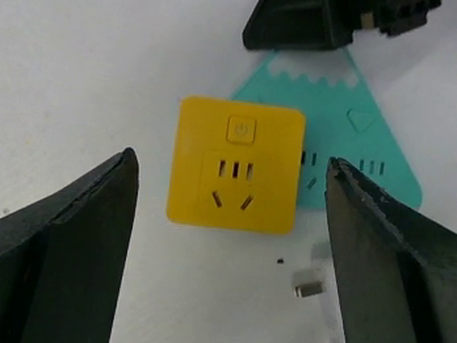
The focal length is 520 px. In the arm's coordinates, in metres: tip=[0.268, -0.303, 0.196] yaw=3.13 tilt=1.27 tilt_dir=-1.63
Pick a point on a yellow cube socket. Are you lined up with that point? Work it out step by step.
Yellow cube socket: at (237, 149)
Where the gripper would land if lowered vertically: (209, 218)
Offset right in the image ~ 0.011 m
Offset up in the image ~ 0.031 m
Image right, in the arm's axes = (cos(yaw), sin(yaw)) = (cos(3.13), sin(3.13)) = (-1.000, 0.012)
Image up, in the arm's axes = (-sin(yaw), cos(yaw)) = (-0.012, -1.000)
Move = offset right * image right + offset up * image up = 0.011 * (-1.000, 0.012) + 0.031 * (-0.012, -1.000) = (-0.011, -0.031) m
New position = tip + move = (0.268, -0.303) + (-0.011, -0.031) = (0.257, -0.334) m
Length of the move = sqrt((-0.011)**2 + (-0.031)**2) = 0.033 m
Lined up (within 0.02 m)? 0.033 >= 0.02, so no
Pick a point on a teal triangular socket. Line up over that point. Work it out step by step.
Teal triangular socket: at (325, 86)
Where the gripper would land if lowered vertically: (209, 218)
Offset right in the image ~ 0.069 m
Offset up in the image ~ 0.088 m
Image right, in the arm's axes = (cos(yaw), sin(yaw)) = (cos(3.13), sin(3.13)) = (-1.000, 0.012)
Image up, in the arm's axes = (-sin(yaw), cos(yaw)) = (-0.012, -1.000)
Move = offset right * image right + offset up * image up = 0.069 * (-1.000, 0.012) + 0.088 * (-0.012, -1.000) = (-0.070, -0.087) m
New position = tip + move = (0.268, -0.303) + (-0.070, -0.087) = (0.198, -0.390) m
Length of the move = sqrt((-0.070)**2 + (-0.087)**2) = 0.112 m
Lined up already (within 0.02 m)? 0.112 >= 0.02, so no
